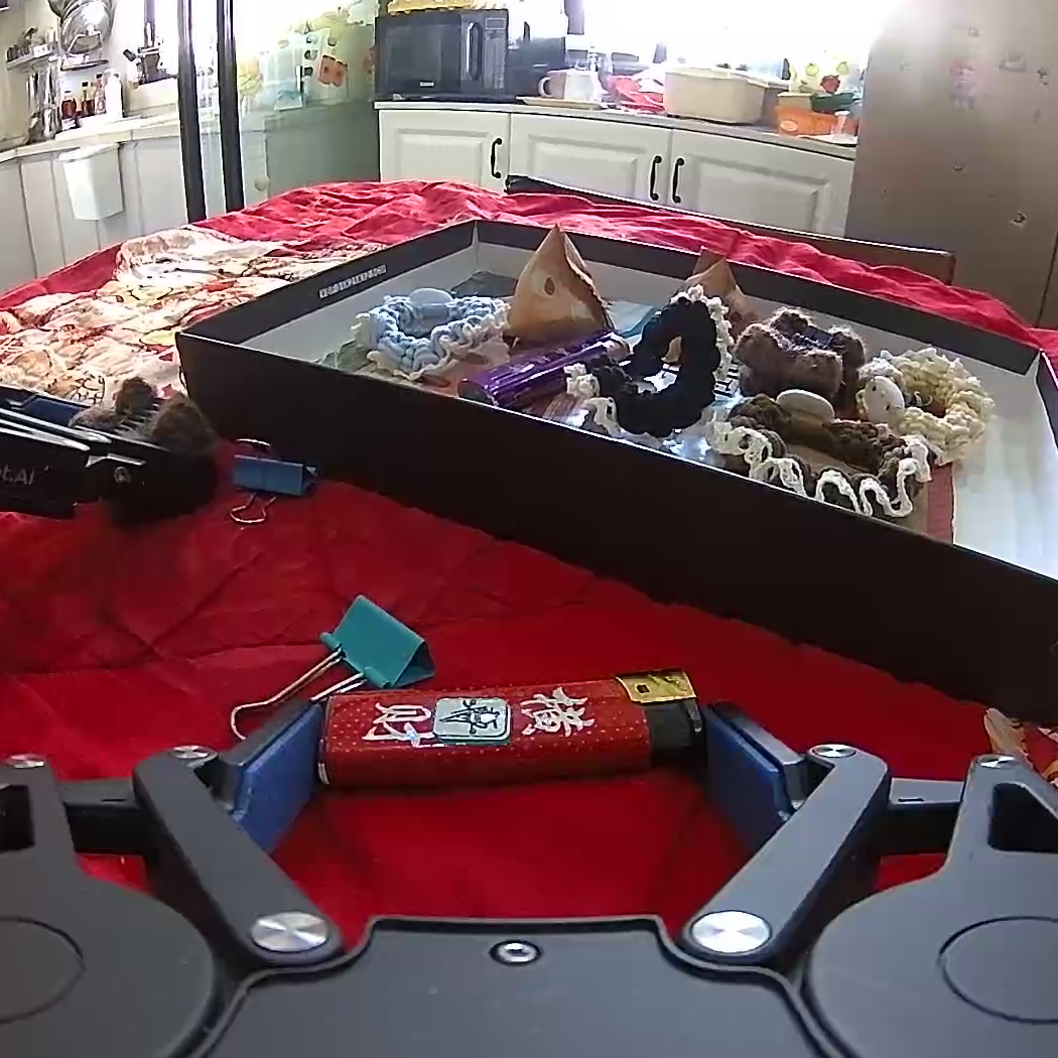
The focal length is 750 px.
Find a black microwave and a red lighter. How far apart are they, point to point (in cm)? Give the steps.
Black microwave: at (430, 53), depth ~ 178.7 cm
Red lighter: at (627, 722), depth ~ 13.8 cm
Difference in the image plane ~ 139.1 cm
Depth difference = 178.7 - 13.8 = 164.9 cm
Straight-line distance = sqrt(difference in the image plane**2 + depth difference**2) = sqrt(139.1**2 + 164.9**2) = 215.7 cm
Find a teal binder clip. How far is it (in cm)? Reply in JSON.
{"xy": [386, 654], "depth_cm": 17.6}
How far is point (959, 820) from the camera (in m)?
0.069
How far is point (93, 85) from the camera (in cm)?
281.2
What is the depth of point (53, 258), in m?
2.898
